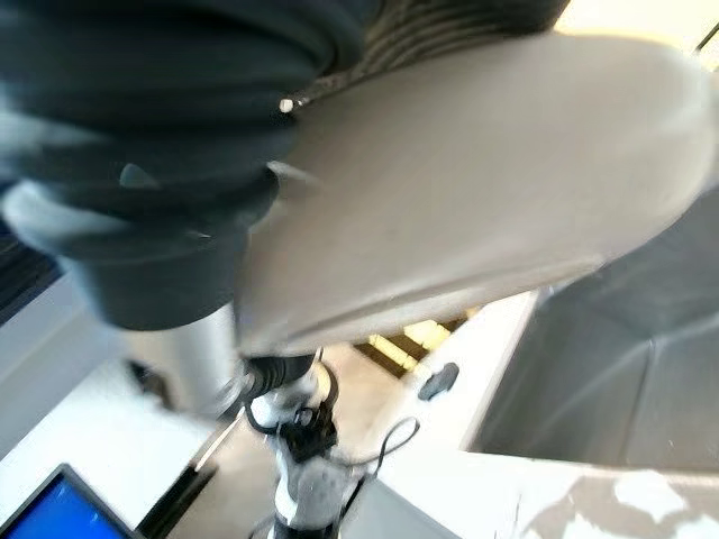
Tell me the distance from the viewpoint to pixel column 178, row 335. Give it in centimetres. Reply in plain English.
The estimated depth of pixel column 178, row 335 from the camera is 14.5 centimetres.

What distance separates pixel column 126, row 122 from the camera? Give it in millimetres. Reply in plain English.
The range from the camera to pixel column 126, row 122 is 87 millimetres.

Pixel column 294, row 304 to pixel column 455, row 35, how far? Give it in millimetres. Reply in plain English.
The straight-line distance between pixel column 294, row 304 and pixel column 455, row 35 is 122 millimetres.

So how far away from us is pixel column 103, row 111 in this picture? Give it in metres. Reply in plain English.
Seen from the camera, pixel column 103, row 111 lies at a depth of 0.083 metres.

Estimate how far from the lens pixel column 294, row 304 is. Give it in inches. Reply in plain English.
The estimated depth of pixel column 294, row 304 from the camera is 6.1 inches.

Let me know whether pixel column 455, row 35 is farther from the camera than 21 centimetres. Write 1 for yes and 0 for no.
0

